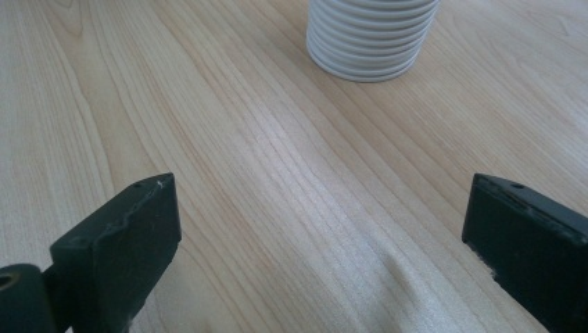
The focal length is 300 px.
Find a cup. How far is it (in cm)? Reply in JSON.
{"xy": [366, 33], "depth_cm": 15.5}
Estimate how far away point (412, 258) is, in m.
0.130
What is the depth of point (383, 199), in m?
0.144
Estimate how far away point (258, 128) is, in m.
0.165
